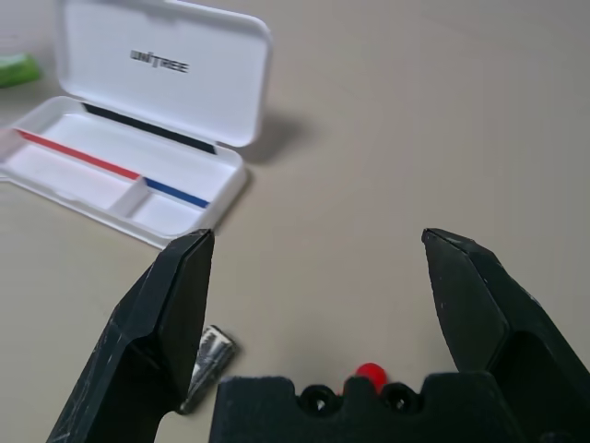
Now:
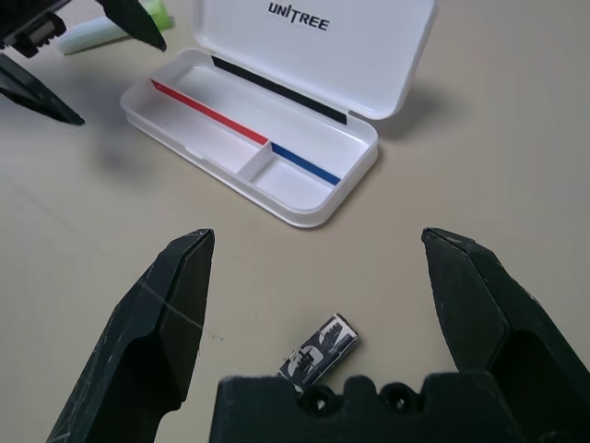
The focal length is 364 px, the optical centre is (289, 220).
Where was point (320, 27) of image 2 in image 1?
[180, 70]
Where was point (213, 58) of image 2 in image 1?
[84, 105]
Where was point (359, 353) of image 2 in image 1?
[238, 360]
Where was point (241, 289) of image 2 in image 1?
hidden
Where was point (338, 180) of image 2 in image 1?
[208, 203]
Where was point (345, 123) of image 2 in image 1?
[213, 152]
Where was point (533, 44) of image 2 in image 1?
[368, 76]
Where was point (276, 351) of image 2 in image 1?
hidden
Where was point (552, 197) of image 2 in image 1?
[391, 195]
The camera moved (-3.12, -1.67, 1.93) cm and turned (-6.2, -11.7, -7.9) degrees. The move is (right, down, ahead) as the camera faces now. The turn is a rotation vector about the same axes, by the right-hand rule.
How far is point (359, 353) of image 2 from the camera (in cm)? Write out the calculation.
In image 1: (238, 360)
Lens distortion: small
Without the rotation = (238, 360) rotated by (6.2, 11.7, 7.9) degrees = (298, 312)
Parallax in x = 298 - 359 = -61 px
Pixels from centre = 298 - 289 = 9 px
Depth = (focal length · move right - pixels from centre · move ahead) / parallax = (364 · (-3.12) - 9 · 1.93) / (-61) = (-1135.68 - 17.37) / (-61) = -1153.05 / (-61) = 18.9 cm
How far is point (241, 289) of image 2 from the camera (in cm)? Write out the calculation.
In image 1: hidden, so can't triangulate
Depth ≈ 20.7 cm
